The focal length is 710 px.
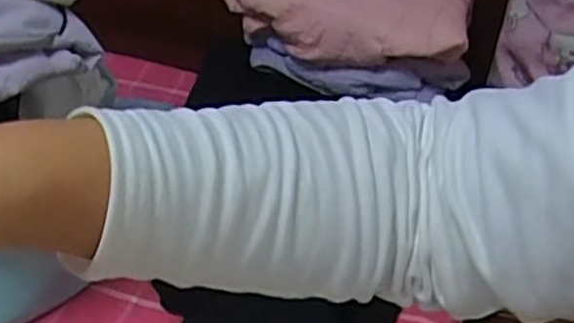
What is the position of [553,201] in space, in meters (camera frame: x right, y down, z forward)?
(0.096, 0.014, 0.270)

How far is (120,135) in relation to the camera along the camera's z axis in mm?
257

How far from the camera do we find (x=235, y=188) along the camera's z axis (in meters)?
0.282

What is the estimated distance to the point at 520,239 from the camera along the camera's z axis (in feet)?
0.941

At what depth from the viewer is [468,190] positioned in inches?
11.67

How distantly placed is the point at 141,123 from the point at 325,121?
0.089m

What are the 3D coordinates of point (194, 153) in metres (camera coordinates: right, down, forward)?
(-0.035, -0.003, 0.271)

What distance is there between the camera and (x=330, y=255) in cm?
31.4

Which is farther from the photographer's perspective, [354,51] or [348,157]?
[354,51]

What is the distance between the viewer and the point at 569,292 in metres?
0.291

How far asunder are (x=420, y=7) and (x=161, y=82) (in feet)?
2.020

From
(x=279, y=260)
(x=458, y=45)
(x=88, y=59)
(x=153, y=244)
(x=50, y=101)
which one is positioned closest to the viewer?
(x=153, y=244)

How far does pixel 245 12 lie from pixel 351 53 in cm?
18.8

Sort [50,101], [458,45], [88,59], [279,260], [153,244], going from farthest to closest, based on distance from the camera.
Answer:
[458,45], [50,101], [88,59], [279,260], [153,244]

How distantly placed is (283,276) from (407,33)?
2.947 ft

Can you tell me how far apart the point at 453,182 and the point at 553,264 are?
0.158 ft

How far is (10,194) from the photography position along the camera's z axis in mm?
227

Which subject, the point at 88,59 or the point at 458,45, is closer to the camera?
the point at 88,59

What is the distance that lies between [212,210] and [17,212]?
0.249ft

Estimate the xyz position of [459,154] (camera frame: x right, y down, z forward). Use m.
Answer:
(0.071, -0.003, 0.304)

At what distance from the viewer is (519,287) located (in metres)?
0.301

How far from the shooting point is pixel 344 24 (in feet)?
3.741

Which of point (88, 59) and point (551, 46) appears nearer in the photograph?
point (88, 59)
